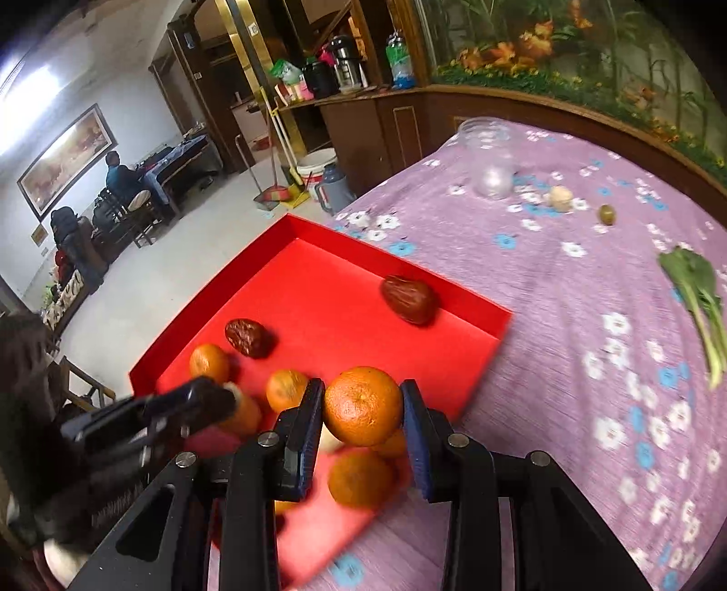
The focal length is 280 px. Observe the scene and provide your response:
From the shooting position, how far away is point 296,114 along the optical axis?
1549 millimetres

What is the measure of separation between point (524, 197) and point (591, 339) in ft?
0.65

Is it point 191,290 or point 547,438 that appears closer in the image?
point 547,438

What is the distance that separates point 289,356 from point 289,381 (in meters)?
0.04

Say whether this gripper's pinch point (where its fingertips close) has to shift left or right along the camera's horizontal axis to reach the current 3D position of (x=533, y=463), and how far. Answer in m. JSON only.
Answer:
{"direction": "right", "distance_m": 0.050}

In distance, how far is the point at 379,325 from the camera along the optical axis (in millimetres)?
212

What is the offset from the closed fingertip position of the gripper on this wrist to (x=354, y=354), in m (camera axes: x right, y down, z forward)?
(-0.005, -0.007, 0.074)

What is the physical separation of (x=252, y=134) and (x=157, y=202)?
5.769 ft

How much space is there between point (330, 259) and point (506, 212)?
0.665 ft

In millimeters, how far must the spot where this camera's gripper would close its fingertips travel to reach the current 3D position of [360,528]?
93

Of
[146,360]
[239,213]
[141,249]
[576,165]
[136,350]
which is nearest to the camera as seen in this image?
[146,360]

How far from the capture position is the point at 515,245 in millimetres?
237

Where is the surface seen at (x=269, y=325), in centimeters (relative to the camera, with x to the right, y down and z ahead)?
(-7.8, 1.0, 23.4)

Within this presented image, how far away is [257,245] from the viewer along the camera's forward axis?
262 mm

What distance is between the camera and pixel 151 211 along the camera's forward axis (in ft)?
8.33

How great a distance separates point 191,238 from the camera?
7.349 ft

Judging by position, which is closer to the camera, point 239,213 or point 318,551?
point 318,551

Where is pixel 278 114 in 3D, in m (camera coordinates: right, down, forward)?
(-0.564, -1.384, 1.517)

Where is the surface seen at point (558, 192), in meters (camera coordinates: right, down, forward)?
(0.235, -0.143, 0.244)

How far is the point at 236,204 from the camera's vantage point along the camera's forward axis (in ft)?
7.75

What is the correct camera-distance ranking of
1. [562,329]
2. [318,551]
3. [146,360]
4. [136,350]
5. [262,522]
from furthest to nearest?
1. [136,350]
2. [146,360]
3. [562,329]
4. [318,551]
5. [262,522]

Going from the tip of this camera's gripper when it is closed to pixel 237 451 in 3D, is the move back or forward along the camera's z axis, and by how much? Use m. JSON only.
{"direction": "back", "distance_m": 0.059}

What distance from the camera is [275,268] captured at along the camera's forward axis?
27.3 centimetres

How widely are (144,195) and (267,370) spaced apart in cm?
347.8

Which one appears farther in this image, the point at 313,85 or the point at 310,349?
the point at 313,85

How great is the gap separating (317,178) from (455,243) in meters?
1.64

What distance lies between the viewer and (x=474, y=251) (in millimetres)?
245
